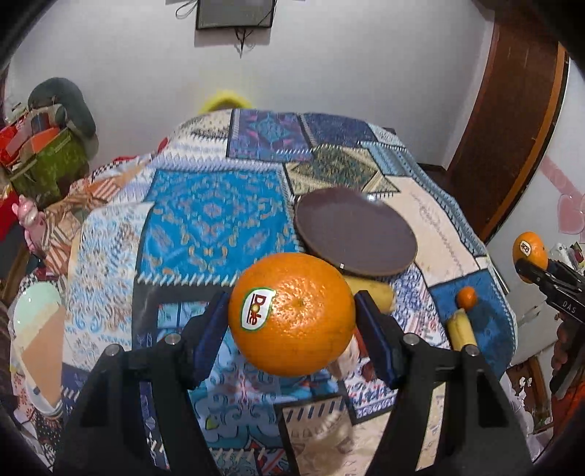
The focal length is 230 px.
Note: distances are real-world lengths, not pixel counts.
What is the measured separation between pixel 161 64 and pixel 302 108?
0.910 m

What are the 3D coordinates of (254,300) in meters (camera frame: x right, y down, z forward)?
(-0.018, 0.029, 0.097)

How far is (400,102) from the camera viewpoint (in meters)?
1.315

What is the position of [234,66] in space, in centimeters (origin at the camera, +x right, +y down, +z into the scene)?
(-32.6, -93.2, 94.9)

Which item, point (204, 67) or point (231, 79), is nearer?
point (204, 67)

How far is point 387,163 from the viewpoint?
0.528 m

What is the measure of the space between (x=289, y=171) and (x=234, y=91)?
0.973 meters

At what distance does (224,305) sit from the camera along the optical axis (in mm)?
101

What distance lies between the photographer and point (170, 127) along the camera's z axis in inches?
42.80

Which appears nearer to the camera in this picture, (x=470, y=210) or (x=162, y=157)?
(x=162, y=157)

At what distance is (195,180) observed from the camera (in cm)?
37.0

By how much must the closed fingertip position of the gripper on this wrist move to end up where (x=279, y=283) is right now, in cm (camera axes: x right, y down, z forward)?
(-0.6, -1.3, -3.0)

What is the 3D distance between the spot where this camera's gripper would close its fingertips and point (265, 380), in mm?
117

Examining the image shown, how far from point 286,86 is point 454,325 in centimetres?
136.3

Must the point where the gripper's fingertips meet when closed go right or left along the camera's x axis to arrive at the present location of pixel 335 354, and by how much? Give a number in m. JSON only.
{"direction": "right", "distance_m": 0.020}

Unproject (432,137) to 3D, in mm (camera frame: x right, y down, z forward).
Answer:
(1274, -898, 1624)

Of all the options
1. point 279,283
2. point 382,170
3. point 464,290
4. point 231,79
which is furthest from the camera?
point 231,79

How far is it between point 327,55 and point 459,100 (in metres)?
1.364

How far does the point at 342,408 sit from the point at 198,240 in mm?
260

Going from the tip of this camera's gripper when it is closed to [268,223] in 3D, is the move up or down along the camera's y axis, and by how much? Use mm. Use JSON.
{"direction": "up", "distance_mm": 53}

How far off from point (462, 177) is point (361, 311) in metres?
2.286

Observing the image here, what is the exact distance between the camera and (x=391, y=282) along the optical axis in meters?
0.279

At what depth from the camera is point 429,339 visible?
0.221 metres

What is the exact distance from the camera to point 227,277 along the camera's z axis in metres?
0.259

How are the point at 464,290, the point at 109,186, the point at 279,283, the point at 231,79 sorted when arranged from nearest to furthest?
the point at 279,283 < the point at 464,290 < the point at 109,186 < the point at 231,79

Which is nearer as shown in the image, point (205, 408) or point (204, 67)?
point (205, 408)

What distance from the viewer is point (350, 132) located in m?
0.576
